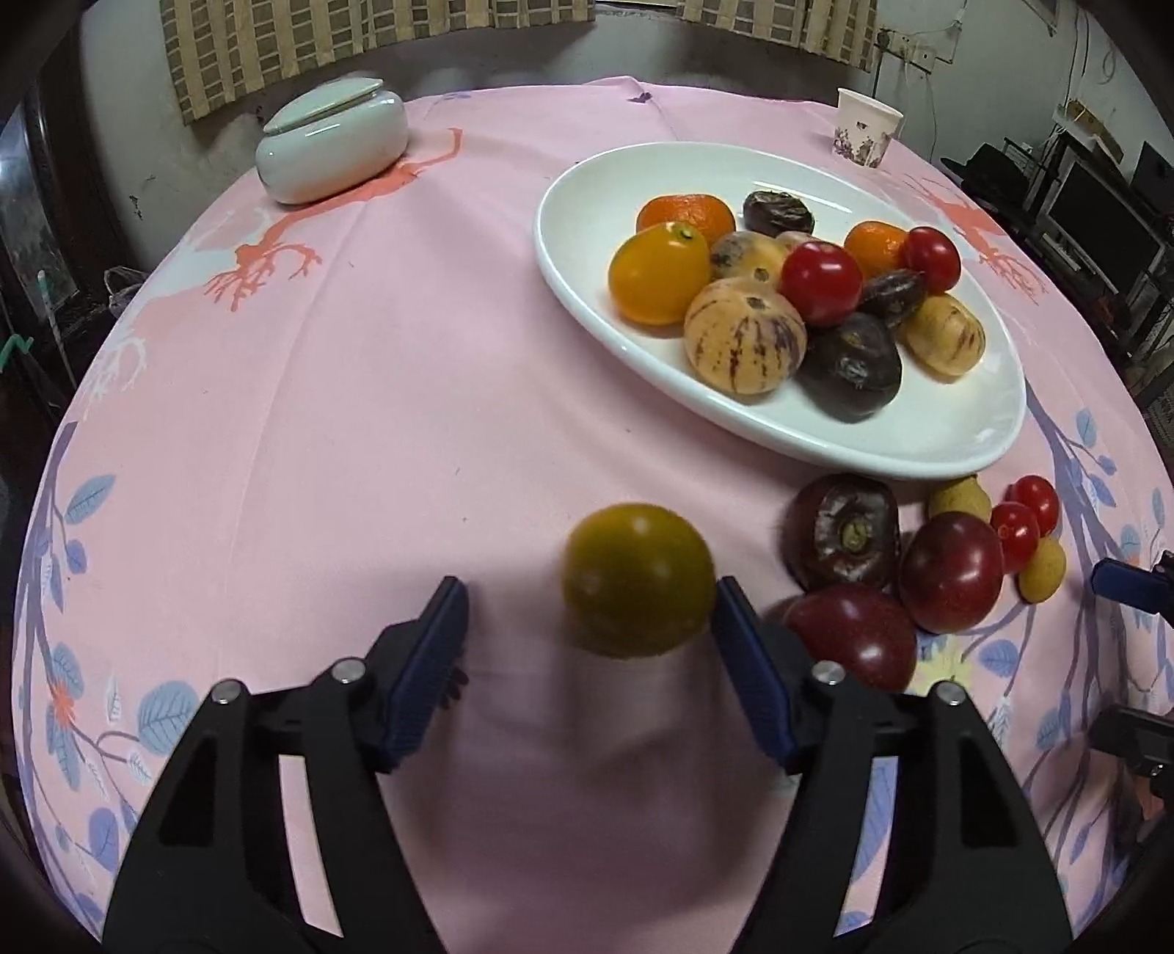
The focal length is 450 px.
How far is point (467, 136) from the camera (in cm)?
30.6
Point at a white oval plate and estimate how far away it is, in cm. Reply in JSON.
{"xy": [918, 448], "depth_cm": 14.5}
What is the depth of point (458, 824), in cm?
9.0
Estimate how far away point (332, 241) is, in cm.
22.2
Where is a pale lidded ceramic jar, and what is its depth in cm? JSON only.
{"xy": [331, 140], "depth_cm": 23.1}
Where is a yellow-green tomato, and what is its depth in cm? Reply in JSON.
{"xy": [639, 580], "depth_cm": 9.7}
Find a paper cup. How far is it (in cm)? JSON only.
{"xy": [866, 138], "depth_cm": 29.0}
